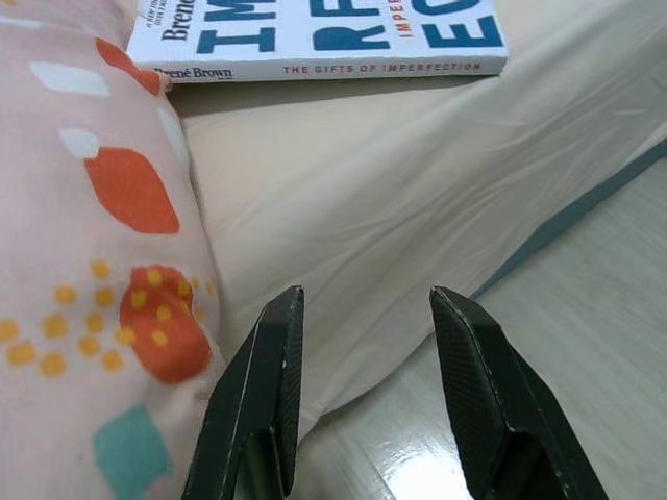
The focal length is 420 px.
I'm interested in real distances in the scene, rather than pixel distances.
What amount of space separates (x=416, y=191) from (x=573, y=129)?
15.4 centimetres

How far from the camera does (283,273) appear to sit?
0.221 metres

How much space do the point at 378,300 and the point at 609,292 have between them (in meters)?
0.512

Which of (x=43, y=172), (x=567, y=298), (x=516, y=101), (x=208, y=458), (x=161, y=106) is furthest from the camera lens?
(x=567, y=298)

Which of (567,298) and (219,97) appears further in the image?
(567,298)

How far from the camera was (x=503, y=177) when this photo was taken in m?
0.287

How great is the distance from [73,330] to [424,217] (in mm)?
198

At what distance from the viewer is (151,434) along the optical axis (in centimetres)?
11.3

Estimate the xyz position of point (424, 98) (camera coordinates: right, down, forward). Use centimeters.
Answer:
(4.7, -8.0, 22.4)

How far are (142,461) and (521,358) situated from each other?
0.096 metres

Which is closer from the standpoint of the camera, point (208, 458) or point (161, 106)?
point (208, 458)

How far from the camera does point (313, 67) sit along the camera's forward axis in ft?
0.719

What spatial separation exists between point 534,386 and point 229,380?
0.182 feet

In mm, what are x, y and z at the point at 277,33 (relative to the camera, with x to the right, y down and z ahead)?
(-32, -115, 224)

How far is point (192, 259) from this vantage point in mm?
165

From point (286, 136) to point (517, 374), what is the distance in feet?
0.544

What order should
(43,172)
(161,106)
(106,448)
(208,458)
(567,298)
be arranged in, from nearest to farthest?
(208,458), (106,448), (43,172), (161,106), (567,298)

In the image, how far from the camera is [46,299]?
0.367ft

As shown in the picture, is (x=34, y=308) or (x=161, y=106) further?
(x=161, y=106)

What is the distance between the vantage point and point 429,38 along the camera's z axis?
22.3cm

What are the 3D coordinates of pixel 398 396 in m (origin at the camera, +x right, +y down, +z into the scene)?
(0.084, 0.202, 0.573)

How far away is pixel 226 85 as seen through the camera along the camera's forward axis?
0.230 meters

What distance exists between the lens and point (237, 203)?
0.199 m
